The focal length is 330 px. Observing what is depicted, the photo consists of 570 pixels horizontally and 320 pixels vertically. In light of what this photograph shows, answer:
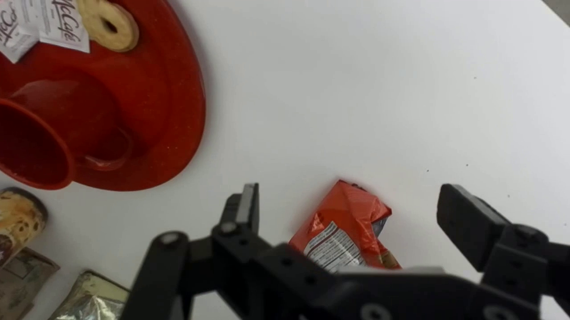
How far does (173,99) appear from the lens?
313 mm

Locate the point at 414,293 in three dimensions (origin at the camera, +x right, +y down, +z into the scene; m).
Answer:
(0.035, 0.036, 0.089)

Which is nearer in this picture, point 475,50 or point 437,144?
point 475,50

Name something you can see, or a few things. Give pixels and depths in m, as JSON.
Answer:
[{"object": "counter", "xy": [339, 98], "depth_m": 0.286}, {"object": "packet", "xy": [336, 226], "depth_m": 0.301}, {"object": "plate", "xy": [189, 142], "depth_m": 0.327}, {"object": "bottle", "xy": [20, 218], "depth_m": 0.414}, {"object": "mug", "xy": [78, 102], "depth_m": 0.283}]

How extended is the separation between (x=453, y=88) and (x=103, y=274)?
0.54 meters

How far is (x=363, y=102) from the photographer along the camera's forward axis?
28.4 centimetres

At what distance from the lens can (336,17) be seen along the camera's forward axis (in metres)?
0.25

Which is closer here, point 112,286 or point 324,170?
point 324,170

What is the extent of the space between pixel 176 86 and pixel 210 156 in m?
0.08

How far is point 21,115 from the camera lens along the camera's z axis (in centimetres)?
26.4

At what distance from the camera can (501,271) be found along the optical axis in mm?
88

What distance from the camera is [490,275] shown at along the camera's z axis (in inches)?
3.42

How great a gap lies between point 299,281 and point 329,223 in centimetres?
22.8

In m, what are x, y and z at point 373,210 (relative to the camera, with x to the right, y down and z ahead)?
(0.083, 0.048, 0.308)

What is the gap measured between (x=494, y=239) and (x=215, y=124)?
259mm

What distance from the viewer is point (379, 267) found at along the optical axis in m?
0.27

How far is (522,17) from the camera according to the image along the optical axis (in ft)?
0.75

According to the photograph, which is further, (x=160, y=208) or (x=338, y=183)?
(x=160, y=208)
